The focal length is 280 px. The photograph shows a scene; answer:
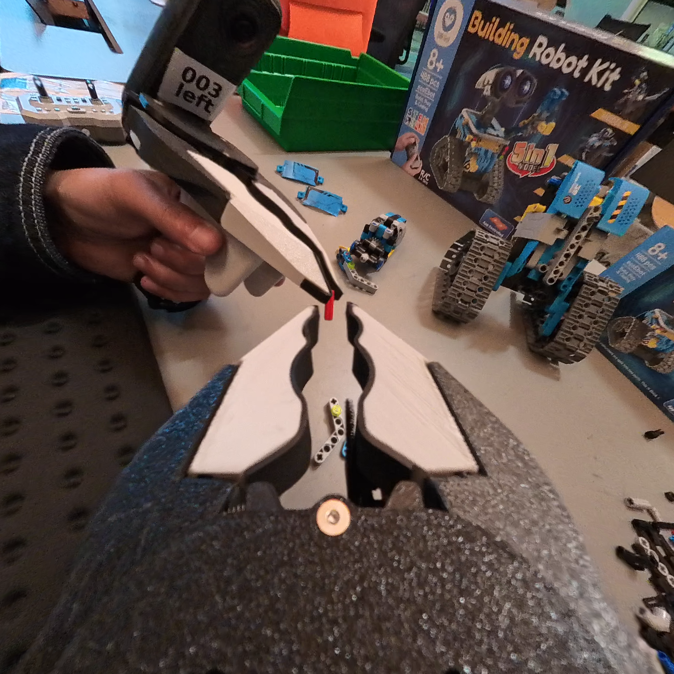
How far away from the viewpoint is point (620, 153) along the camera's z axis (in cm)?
31.5

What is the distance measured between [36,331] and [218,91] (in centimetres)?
19.8

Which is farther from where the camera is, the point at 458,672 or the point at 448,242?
the point at 448,242

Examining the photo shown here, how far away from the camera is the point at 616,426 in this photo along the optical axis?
0.928ft

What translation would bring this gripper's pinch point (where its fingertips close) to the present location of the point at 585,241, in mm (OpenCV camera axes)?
(229, -72, 107)

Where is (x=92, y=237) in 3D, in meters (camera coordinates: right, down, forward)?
(-0.160, -0.065, 0.185)

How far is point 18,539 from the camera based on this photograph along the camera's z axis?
0.431 feet

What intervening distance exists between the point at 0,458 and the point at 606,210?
1.485 ft

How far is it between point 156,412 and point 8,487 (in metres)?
0.069

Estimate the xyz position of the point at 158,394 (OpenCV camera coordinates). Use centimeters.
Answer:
(-12.1, 3.9, 19.2)

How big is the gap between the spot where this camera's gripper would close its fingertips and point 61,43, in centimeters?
81.9

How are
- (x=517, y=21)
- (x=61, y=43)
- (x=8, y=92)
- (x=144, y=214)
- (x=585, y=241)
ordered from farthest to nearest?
(x=61, y=43) > (x=8, y=92) > (x=517, y=21) > (x=585, y=241) > (x=144, y=214)

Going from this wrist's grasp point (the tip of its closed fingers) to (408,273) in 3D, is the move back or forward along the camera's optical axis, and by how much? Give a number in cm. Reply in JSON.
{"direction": "forward", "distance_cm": 20.3}

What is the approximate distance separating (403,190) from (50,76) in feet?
1.913

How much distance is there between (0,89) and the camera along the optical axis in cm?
38.2

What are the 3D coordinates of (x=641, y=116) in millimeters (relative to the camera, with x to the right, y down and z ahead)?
(314, -228, 292)

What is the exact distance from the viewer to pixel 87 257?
7.54 inches

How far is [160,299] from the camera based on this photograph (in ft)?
0.716

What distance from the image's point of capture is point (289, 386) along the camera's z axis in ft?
0.281

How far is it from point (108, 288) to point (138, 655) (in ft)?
0.825

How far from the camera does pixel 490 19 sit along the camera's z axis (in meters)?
0.350

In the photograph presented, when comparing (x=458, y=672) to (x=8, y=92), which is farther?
(x=8, y=92)

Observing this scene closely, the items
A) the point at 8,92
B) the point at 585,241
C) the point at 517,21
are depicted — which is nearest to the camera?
the point at 585,241

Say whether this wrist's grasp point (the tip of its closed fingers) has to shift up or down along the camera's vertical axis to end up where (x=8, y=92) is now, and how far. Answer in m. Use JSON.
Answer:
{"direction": "up", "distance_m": 0.315}

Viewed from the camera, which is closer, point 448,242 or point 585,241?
point 585,241

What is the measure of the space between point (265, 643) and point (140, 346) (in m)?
0.217

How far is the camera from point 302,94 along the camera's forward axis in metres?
0.410
